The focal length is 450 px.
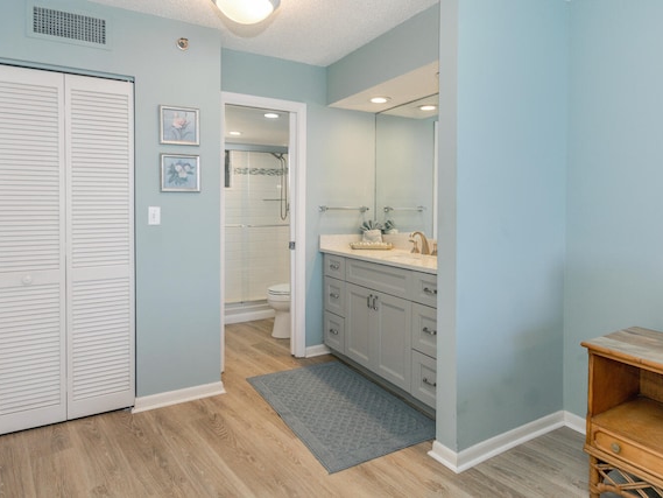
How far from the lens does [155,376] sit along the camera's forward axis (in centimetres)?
282

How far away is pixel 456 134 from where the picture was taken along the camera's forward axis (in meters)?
2.10

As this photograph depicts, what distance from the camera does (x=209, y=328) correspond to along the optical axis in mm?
2987

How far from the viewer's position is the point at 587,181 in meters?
2.42

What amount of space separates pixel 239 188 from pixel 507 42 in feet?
12.0

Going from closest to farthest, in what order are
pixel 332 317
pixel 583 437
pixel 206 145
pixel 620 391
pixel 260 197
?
pixel 620 391 → pixel 583 437 → pixel 206 145 → pixel 332 317 → pixel 260 197

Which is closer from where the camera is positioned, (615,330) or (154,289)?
(615,330)

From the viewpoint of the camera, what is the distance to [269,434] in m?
2.48

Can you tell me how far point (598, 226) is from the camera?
7.79ft

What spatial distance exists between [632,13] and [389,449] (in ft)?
8.01

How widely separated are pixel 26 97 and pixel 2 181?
0.46 meters

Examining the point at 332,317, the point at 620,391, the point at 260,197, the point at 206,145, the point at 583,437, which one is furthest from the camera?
the point at 260,197

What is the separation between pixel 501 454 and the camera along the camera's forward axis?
2283 mm

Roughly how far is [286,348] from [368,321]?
44.9 inches

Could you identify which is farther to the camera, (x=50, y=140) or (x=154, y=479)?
(x=50, y=140)

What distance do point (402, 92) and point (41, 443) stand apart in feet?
10.3

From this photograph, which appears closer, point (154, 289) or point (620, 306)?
point (620, 306)

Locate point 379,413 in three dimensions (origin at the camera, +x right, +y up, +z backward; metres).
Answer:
(0.29, -0.99, -2.73)

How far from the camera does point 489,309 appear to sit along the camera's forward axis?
88.8 inches

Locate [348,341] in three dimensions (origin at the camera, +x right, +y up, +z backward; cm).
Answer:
(13, -70, -344)

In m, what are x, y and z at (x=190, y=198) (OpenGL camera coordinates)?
(-0.89, 0.32, -2.87)

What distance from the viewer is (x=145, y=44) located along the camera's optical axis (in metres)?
2.68

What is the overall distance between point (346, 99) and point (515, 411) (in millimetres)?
2459
